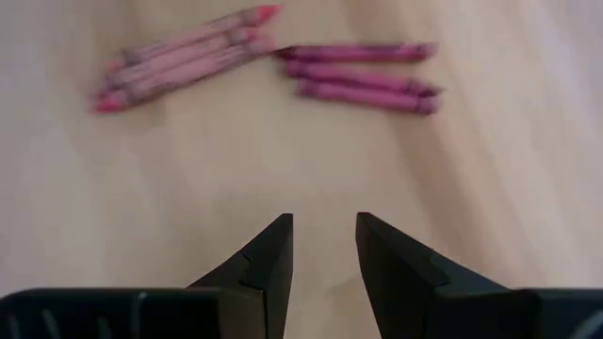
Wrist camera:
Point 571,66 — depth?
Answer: 19.7 cm
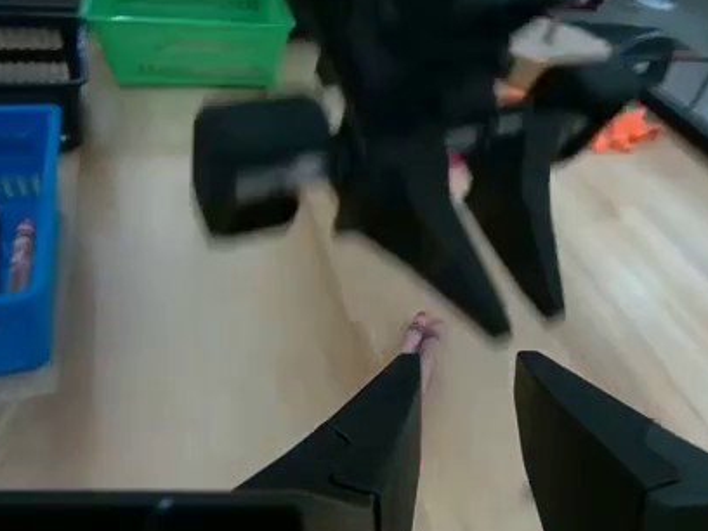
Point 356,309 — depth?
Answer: 31.5 cm
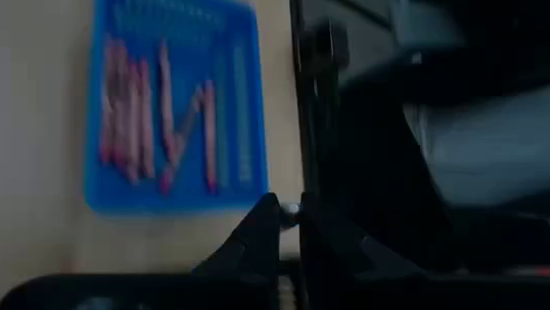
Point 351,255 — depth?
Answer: 6.7 cm
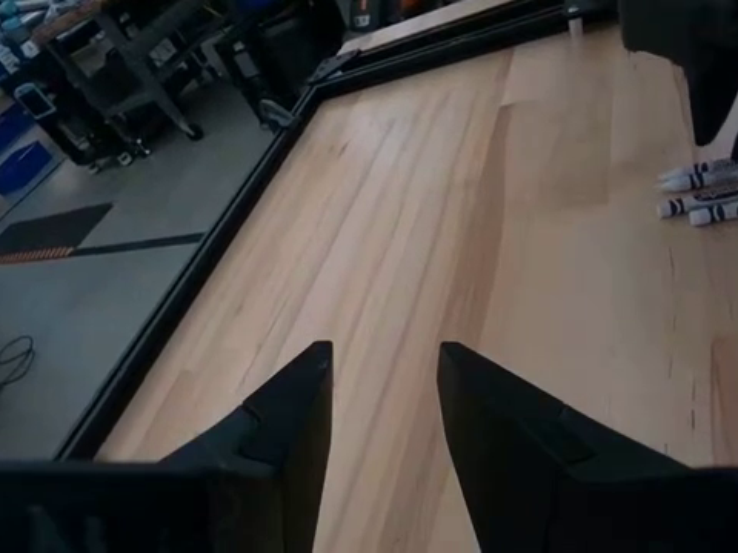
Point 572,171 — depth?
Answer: 36.3 cm
